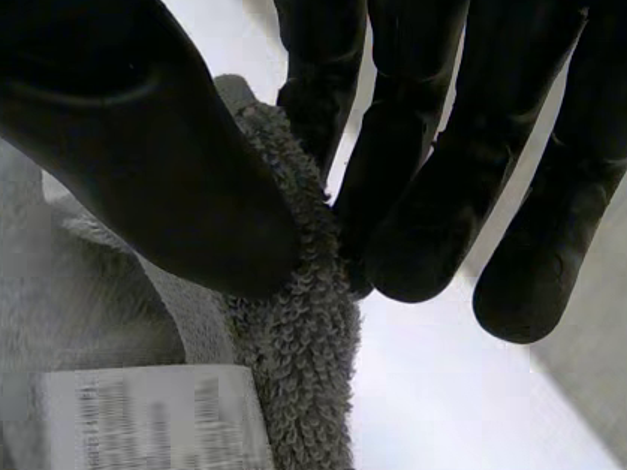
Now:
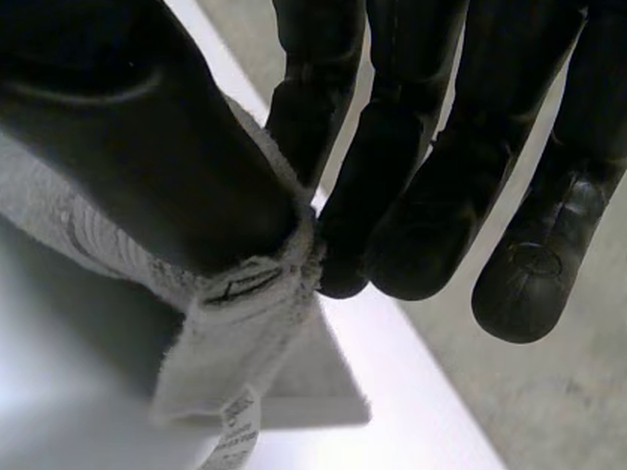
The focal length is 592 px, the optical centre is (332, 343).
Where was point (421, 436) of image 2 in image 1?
[541, 455]
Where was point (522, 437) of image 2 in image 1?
out of view
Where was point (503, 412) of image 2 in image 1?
[625, 427]
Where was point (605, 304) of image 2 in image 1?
out of view
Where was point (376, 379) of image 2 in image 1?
[494, 405]
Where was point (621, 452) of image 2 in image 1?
out of view
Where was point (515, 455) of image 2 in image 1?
out of view
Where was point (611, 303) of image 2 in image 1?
out of view
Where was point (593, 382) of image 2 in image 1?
out of view
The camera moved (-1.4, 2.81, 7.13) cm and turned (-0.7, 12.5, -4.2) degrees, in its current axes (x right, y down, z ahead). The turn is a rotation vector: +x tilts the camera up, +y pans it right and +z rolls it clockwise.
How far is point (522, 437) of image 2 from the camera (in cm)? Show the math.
Same point in image 1: out of view, so can't triangulate
Depth by eye ≈ 62.0 cm
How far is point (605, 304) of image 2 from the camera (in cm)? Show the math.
Same point in image 1: out of view, so can't triangulate
Depth by eye ≈ 56.3 cm
